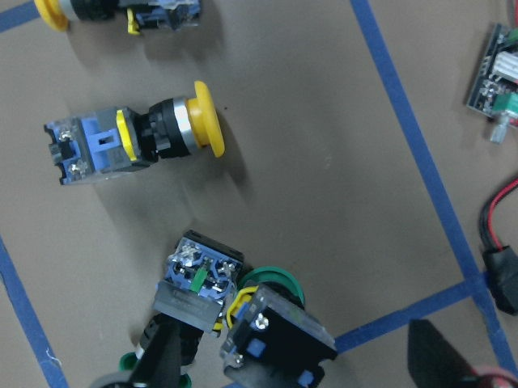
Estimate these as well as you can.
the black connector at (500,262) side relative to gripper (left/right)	right
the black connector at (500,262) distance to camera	21.0 cm
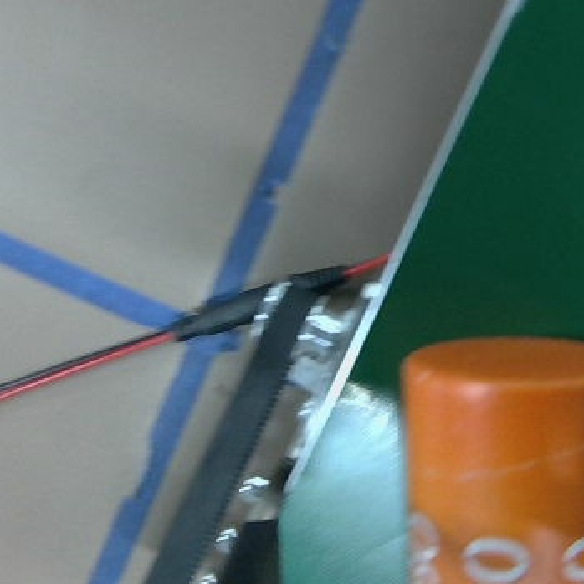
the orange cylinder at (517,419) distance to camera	14.3 cm
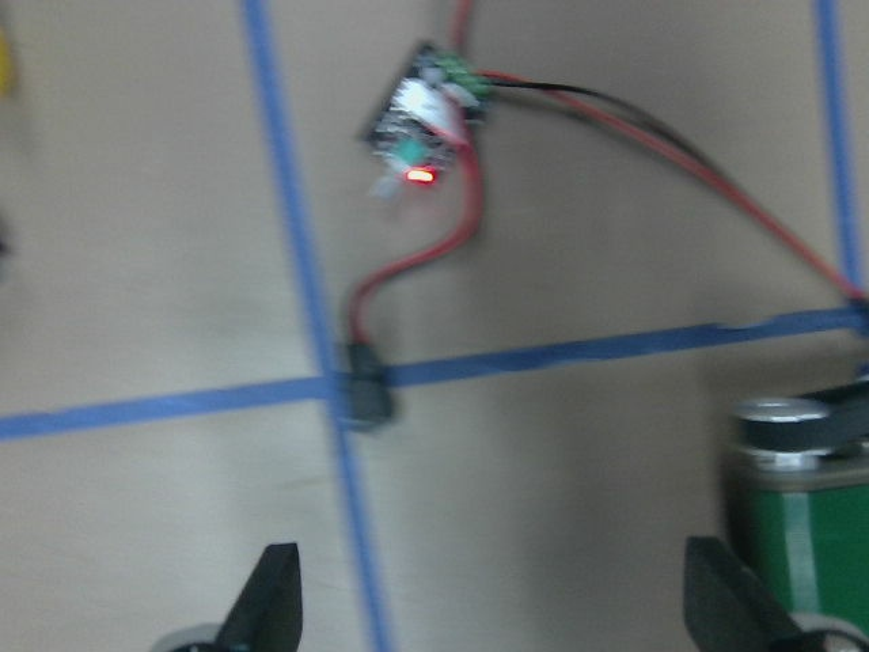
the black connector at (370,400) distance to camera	27.5 cm
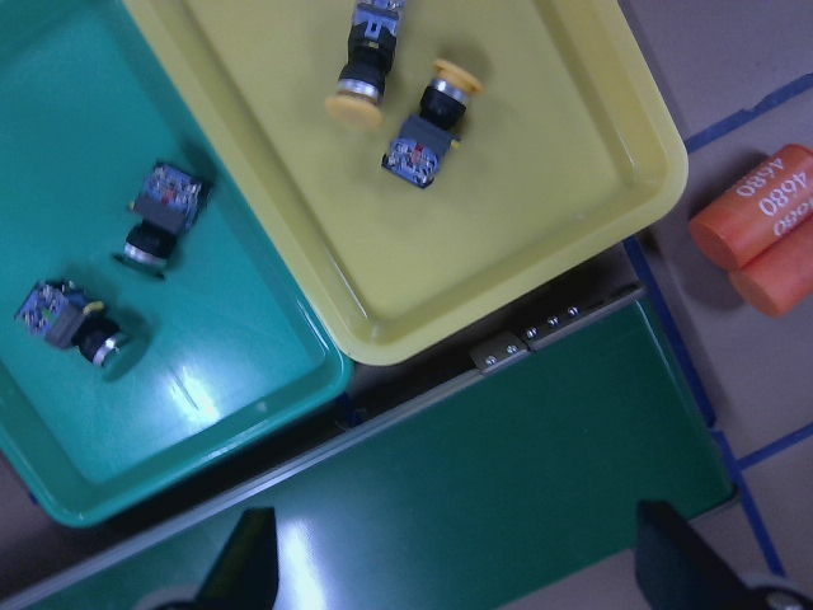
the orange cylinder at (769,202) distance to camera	39.1 cm
